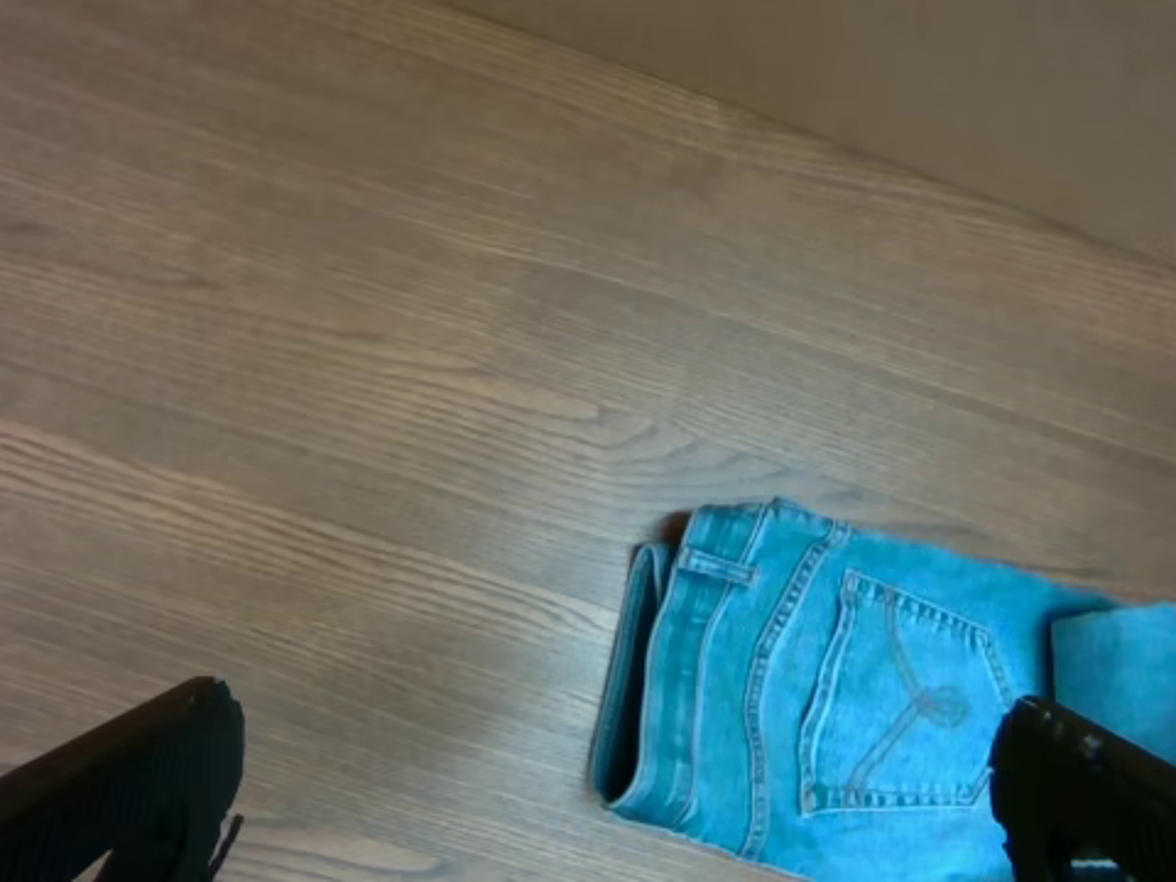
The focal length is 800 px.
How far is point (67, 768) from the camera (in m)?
0.07
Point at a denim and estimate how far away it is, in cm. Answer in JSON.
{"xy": [834, 648], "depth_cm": 49.2}
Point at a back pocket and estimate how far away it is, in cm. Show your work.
Pixel: (910, 699)
Edges: (879, 808), (938, 605)
Apparent span = sqrt((938 - 879)^2 + (808 - 605)^2) = 211 px
True span ≈ 13.0 cm
Depth = focal length * true span / apparent span = 800 * 13.0 / 211 = 49.3 cm
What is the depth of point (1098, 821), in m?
0.08
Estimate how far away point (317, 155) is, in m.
0.53
